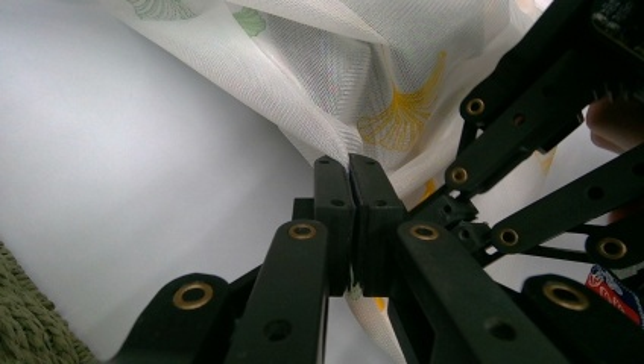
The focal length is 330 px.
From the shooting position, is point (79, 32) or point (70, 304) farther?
point (79, 32)

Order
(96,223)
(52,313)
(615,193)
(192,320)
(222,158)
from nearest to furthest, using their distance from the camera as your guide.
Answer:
(192,320)
(615,193)
(52,313)
(96,223)
(222,158)

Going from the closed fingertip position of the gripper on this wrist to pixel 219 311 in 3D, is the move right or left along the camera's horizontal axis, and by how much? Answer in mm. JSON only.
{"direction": "left", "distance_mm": 27}

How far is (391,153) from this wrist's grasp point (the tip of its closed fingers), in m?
0.033

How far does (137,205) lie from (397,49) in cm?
12.7

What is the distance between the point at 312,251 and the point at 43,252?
5.12 inches

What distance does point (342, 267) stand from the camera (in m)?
0.077

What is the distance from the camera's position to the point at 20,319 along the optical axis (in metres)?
0.099

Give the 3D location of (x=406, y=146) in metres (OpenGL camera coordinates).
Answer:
(0.035, 0.015, -0.136)

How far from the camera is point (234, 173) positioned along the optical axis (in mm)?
165

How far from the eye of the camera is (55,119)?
6.08 inches

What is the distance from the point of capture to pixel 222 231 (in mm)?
152

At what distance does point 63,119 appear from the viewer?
0.510 feet

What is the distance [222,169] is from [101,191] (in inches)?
2.11

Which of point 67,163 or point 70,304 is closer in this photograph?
point 70,304

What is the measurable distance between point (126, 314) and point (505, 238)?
140 millimetres

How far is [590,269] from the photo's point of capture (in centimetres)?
19.5

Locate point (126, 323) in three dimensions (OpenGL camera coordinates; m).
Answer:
(-0.077, -0.056, -0.128)

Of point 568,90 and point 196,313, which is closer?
point 196,313

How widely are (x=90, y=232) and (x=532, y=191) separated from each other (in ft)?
0.786

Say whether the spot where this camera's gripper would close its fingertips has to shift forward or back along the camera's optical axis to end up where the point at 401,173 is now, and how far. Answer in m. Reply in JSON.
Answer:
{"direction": "forward", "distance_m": 0.026}

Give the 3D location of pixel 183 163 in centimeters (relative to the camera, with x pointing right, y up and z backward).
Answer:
(-6.8, 0.9, -16.1)

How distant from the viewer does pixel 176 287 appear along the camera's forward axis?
2.36 inches

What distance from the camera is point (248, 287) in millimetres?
70

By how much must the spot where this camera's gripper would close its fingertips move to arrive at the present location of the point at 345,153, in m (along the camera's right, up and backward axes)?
(-0.003, 0.011, 0.009)

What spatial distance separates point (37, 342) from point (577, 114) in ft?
0.557

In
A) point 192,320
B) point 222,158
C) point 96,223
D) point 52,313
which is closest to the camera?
point 192,320
